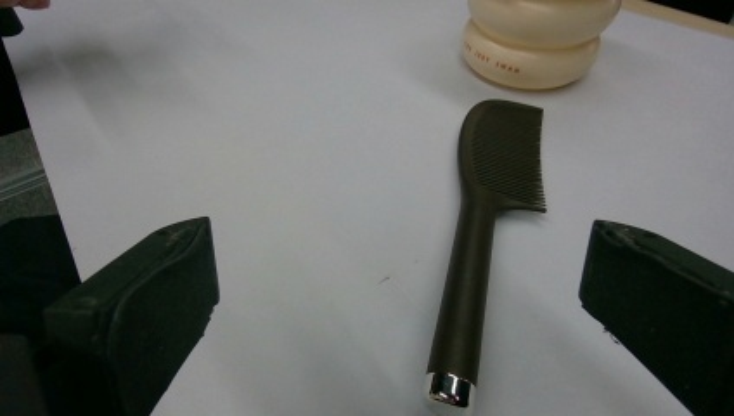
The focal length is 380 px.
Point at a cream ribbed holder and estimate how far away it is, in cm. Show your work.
Pixel: (530, 39)
Edges: (464, 45), (598, 45)
Size in the image = 598 - 464 = 134 px
Physical size ≈ 9.2 cm
Depth = focal length × physical size / size in the image = 380 × 9.2 / 134 = 26.1 cm
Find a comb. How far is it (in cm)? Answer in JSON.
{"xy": [501, 175], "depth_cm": 21.5}
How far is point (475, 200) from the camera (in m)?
0.20
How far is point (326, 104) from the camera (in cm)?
28.0
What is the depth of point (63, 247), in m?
0.30
